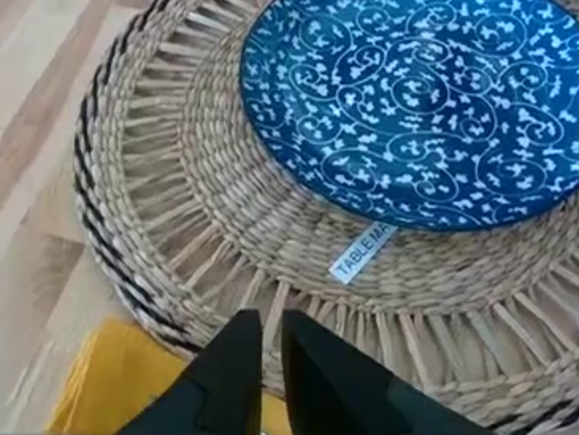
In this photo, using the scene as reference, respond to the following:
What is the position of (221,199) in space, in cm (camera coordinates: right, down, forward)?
(-4.0, -1.0, 29.2)

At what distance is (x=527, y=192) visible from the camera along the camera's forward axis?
0.281 m

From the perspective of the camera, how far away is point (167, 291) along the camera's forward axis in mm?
260

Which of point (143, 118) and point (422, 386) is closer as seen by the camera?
point (422, 386)

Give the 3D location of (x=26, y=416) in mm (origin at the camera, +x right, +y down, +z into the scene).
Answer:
(-131, 99, 236)

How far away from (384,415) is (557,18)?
34.6cm

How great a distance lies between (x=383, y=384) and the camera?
0.241ft

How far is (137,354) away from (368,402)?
0.179 m

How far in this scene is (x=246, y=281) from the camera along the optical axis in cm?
26.9

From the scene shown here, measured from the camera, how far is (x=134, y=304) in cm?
25.5

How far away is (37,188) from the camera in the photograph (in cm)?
29.7

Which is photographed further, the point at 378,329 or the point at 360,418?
the point at 378,329

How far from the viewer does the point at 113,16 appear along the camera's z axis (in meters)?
0.370

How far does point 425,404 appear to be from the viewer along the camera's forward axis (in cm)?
6.8

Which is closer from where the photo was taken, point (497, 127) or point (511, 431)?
point (511, 431)

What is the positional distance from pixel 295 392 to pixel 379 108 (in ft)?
0.826

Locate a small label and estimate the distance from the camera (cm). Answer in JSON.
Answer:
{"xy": [362, 250], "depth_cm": 27.9}
